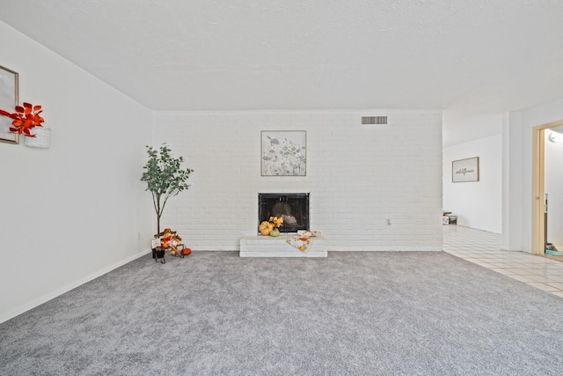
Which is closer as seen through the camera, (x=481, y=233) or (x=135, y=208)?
(x=135, y=208)

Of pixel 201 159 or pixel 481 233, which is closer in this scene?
pixel 201 159

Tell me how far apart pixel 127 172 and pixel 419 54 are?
13.5ft

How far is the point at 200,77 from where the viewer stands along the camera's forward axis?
2.98 metres

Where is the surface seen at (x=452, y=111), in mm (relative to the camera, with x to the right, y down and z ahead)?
(3128, -1399, 4301)

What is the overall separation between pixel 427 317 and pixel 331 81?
2786 millimetres

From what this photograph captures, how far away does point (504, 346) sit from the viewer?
1667 mm

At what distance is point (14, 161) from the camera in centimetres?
211

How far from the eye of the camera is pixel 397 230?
14.0ft

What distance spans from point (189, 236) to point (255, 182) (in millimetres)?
1562

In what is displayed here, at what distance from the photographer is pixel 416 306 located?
7.26 feet

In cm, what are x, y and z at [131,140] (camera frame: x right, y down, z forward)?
(-237, -75, 372)

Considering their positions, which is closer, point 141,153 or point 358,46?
point 358,46

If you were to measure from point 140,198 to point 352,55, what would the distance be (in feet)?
12.2

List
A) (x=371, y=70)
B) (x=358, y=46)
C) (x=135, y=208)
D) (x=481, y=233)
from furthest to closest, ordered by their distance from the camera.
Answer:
(x=481, y=233) → (x=135, y=208) → (x=371, y=70) → (x=358, y=46)

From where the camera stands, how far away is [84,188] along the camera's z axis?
9.27ft

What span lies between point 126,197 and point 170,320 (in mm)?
2332

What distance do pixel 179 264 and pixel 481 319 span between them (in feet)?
11.7

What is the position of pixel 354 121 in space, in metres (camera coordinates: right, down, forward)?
(1.35, -1.22, 4.31)

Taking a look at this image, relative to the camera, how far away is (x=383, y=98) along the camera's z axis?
12.2 ft

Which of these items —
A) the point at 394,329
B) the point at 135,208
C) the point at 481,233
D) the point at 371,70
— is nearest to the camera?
the point at 394,329

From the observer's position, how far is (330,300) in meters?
2.33

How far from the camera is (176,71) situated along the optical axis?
9.26ft
